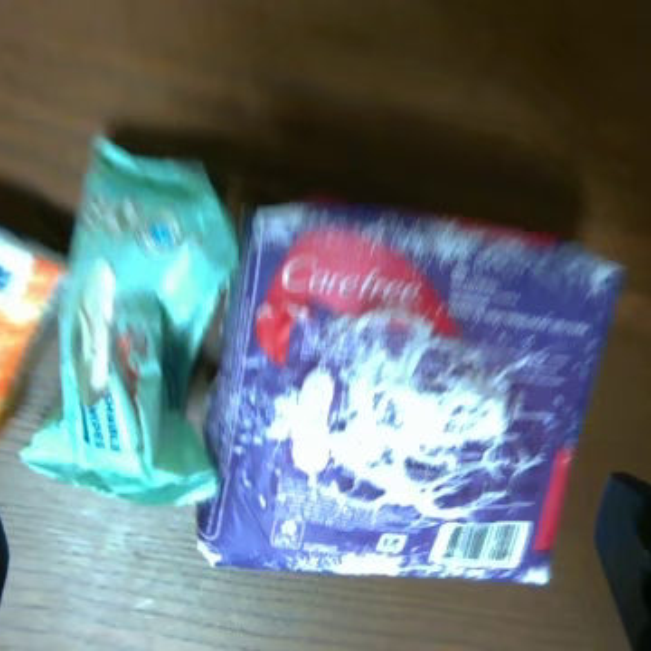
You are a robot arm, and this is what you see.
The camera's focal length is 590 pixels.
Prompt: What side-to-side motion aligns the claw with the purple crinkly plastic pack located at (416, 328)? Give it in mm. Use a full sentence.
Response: The off-center distance of the purple crinkly plastic pack located at (416, 328) from the gripper centerline is 40 mm to the right.

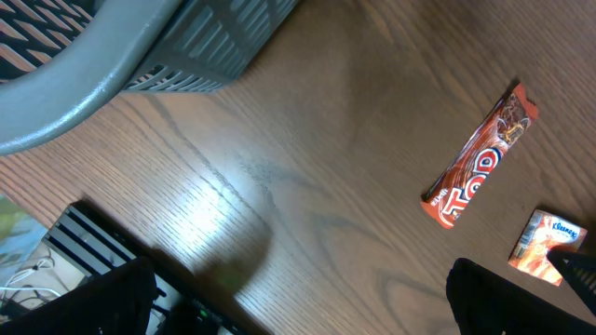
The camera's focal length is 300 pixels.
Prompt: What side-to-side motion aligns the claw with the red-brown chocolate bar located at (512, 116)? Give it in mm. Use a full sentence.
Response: The off-center distance of the red-brown chocolate bar located at (512, 116) from the gripper centerline is 249 mm to the right.

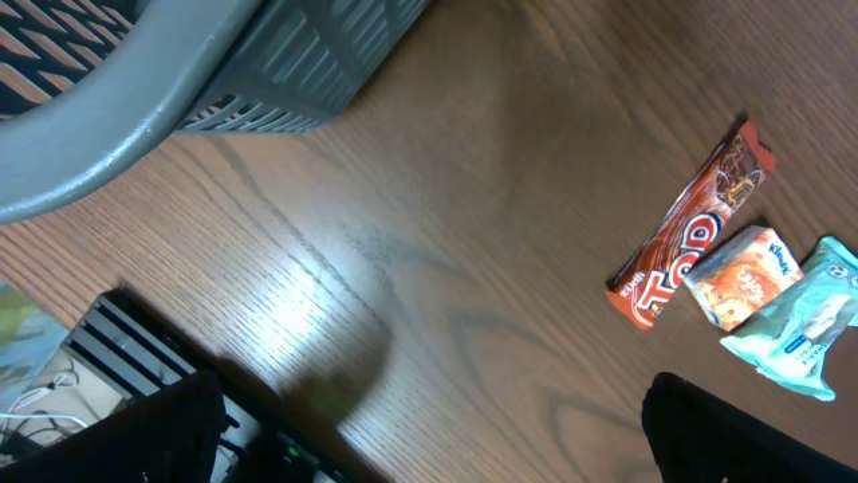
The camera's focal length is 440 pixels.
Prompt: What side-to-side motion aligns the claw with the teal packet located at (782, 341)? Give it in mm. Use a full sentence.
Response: The off-center distance of the teal packet located at (782, 341) from the gripper centerline is 273 mm to the right.

